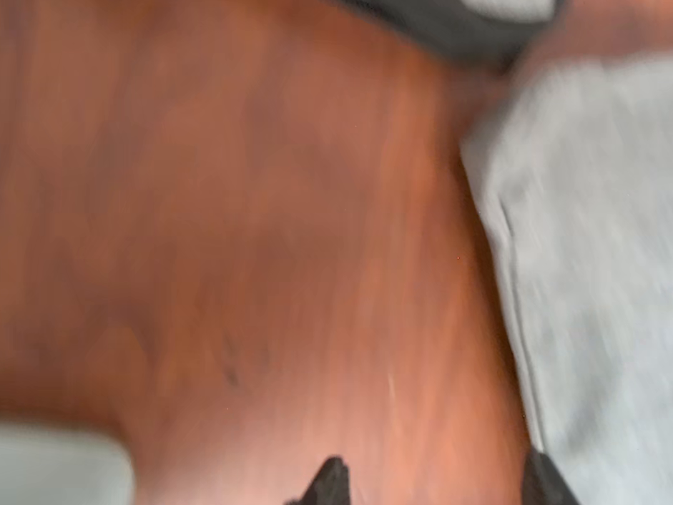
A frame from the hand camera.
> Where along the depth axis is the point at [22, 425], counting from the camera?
12.8cm
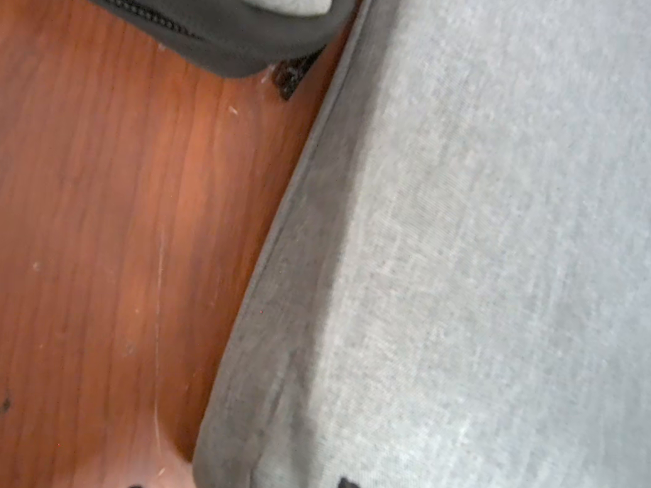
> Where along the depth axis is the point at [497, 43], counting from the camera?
15.0cm
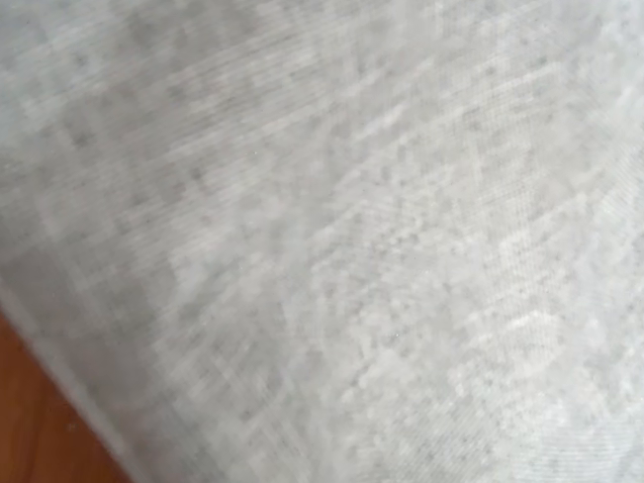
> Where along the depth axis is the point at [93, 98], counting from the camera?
6.8cm
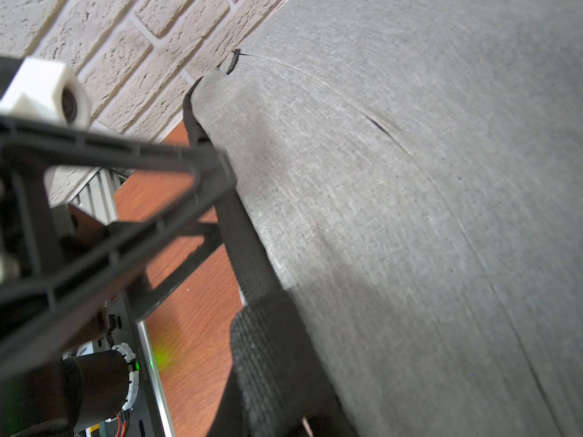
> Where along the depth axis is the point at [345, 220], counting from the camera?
10.0cm
